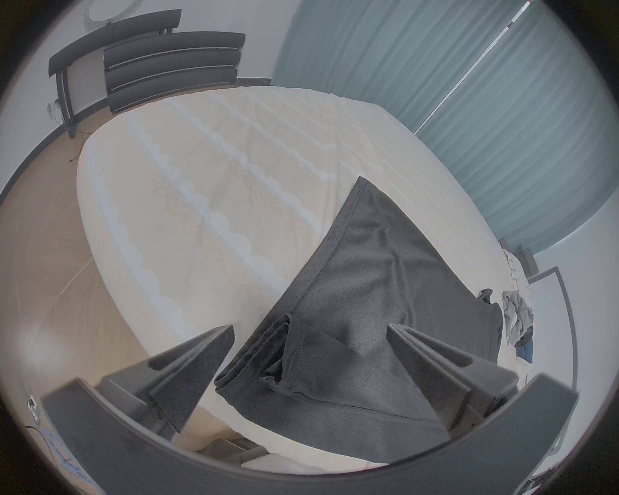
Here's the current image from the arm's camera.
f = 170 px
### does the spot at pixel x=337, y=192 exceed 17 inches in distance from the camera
no

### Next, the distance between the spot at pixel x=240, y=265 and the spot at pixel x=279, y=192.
3.6 inches

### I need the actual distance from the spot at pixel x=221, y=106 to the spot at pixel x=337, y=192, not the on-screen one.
9.9 inches

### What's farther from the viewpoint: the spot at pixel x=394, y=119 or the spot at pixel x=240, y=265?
the spot at pixel x=394, y=119

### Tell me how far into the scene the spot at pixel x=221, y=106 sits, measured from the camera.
8.3 inches

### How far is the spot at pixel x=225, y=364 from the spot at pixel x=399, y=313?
6.9 inches

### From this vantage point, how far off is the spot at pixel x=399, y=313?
6.5 inches

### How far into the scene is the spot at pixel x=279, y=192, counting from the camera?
7.0 inches

